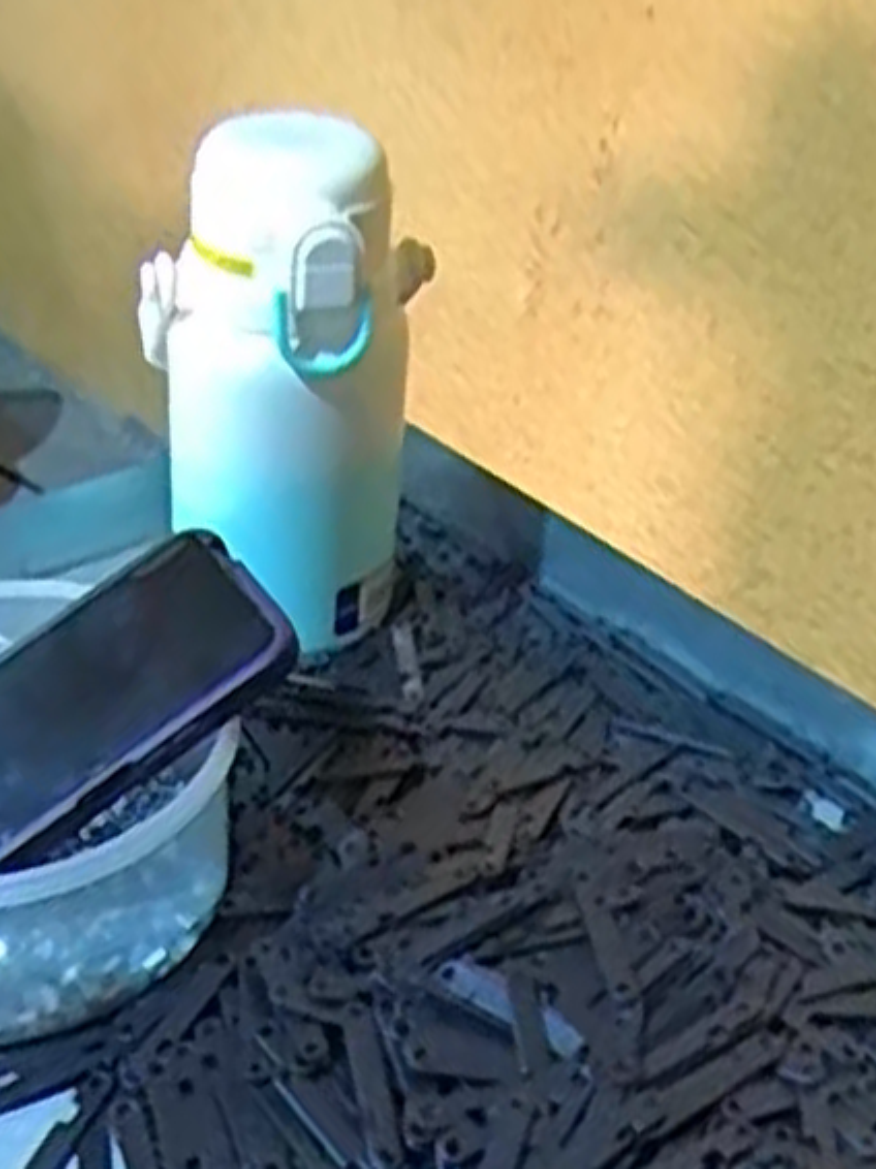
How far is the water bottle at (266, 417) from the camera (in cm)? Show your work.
Endpoints: (367, 130), (303, 653)
Real size ≈ 19.9 cm
Size in the image = √((367 - 303)² + (653 - 130)²) = 527 px
Focal length ≈ 1520 px
Depth = focal length × real size / size in the image = 1520 × 19.9 / 527 = 57.4 cm
